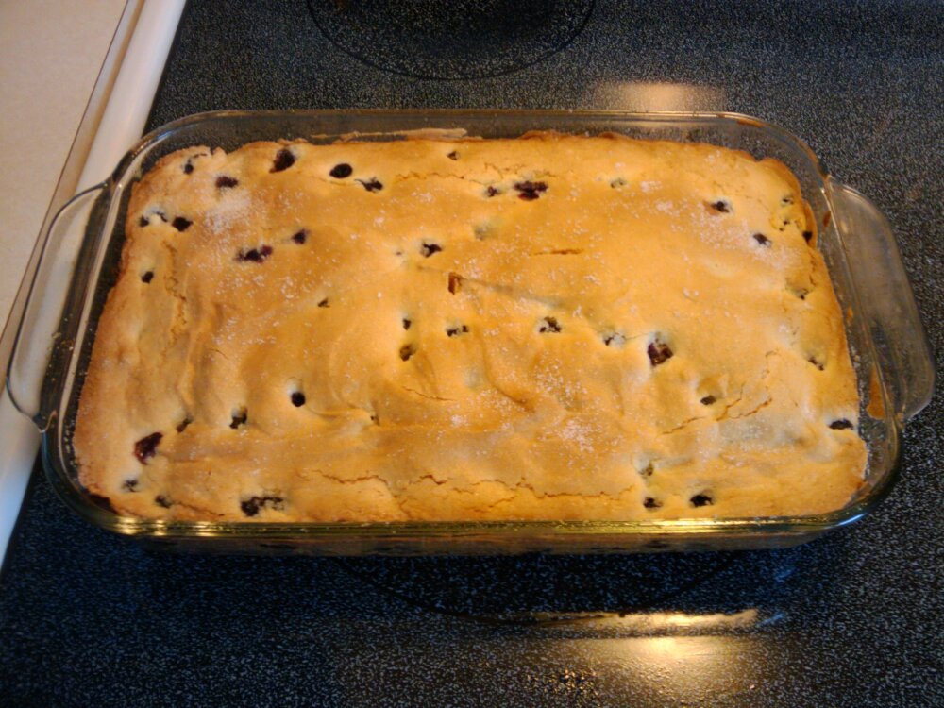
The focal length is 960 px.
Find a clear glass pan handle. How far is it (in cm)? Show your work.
Position in the image: (885, 299)
Edges: (843, 184), (920, 409)
Span in the image = √((920 − 843)² + (409 − 184)²) = 238 px
Actual span ≈ 10.1 cm
Distance = focal length × actual span / span in the image = 960 × 10.1 / 238 = 40.7 cm
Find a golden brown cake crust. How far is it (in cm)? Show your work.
Position in the image: (471, 337)
Edges: (97, 337), (845, 343)
Span in the image = √((845 − 97)² + (343 − 337)²) = 748 px
Actual span ≈ 30.6 cm
Distance = focal length × actual span / span in the image = 960 × 30.6 / 748 = 39.3 cm
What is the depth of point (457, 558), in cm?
39.5
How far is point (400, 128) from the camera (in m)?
0.448
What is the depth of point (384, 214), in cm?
42.0
